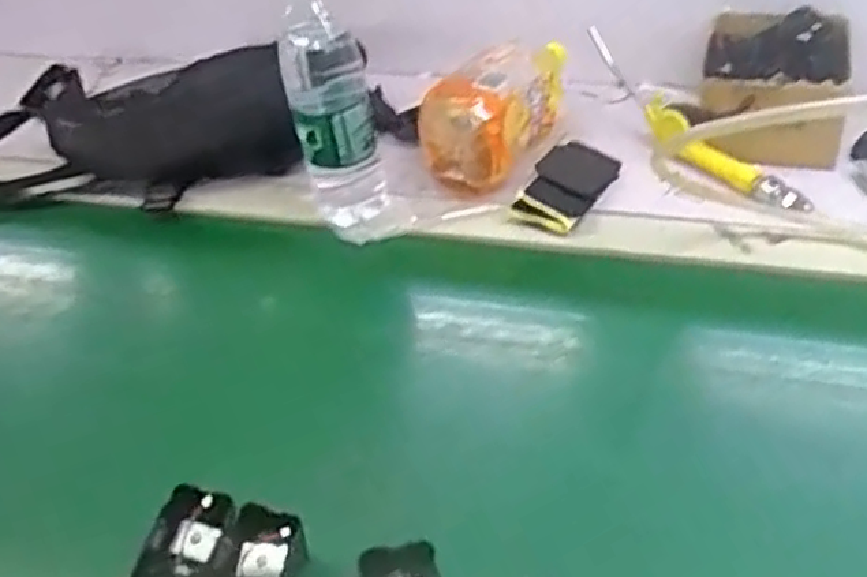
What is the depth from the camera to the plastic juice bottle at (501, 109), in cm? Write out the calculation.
Opposite edges: (558, 42), (435, 180)
True span across the view ≈ 17.3 cm
Apparent span = sqrt((558 - 435)^2 + (180 - 42)^2) = 185 px
Focal length ≈ 880 px
Depth = focal length * true span / apparent span = 880 * 17.3 / 185 = 82.3 cm
